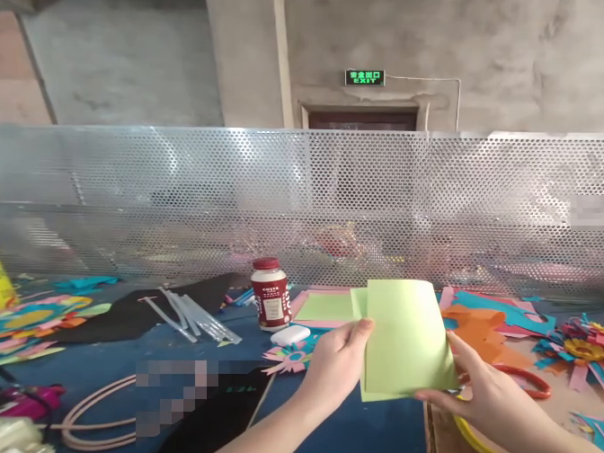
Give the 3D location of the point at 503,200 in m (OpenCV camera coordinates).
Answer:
(0.442, -0.086, 0.550)

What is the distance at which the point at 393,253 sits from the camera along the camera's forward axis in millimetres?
681

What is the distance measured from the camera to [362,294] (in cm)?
29.2

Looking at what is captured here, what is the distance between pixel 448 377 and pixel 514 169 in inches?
22.29

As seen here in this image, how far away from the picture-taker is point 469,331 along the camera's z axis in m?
0.403

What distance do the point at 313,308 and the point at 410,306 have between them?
0.374m

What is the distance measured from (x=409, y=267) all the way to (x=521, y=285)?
0.300 metres

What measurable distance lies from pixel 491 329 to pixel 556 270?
33.6cm

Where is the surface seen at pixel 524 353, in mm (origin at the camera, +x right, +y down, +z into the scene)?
(348, 270, 345)

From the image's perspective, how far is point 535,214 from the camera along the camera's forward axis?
52.7 cm

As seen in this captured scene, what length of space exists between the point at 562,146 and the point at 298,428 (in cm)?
75.6

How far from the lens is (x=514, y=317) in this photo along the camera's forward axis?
1.456ft

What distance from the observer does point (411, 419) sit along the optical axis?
258 millimetres

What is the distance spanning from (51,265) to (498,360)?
132.7 centimetres

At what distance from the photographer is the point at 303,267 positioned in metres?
0.828

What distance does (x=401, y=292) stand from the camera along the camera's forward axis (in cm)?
28.0

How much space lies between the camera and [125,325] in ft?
2.051

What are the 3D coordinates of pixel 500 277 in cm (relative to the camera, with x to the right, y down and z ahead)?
(49.6, 16.7, 60.0)
